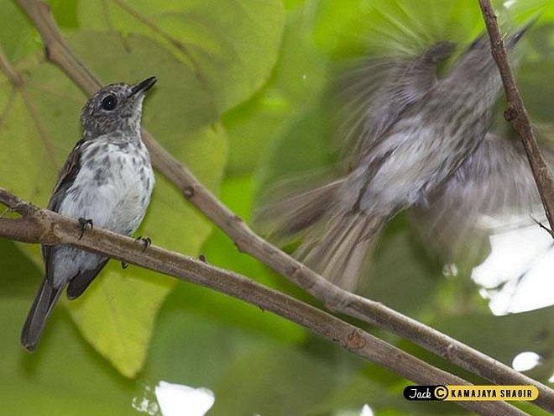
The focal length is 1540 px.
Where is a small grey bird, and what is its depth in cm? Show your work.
Pixel: (96, 192)
Opposite edges: (33, 349), (152, 76)
Size in pixels = sqrt((152 - 33)^2 + (349 - 76)^2) = 298 px
True size: about 12.9 cm
Distance from the camera = focal length * true size / size in pixels = 1540 * 12.9 / 298 = 66.7 cm
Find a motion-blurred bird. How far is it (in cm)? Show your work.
Pixel: (407, 159)
Opposite edges: (299, 257), (528, 25)
Size in pixels = sqrt((528 - 299)^2 + (257 - 25)^2) = 326 px
True size: about 13.1 cm
Distance from the camera = focal length * true size / size in pixels = 1540 * 13.1 / 326 = 61.9 cm
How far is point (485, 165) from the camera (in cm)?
64.7
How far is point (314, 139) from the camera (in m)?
0.60
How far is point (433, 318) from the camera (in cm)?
62.0
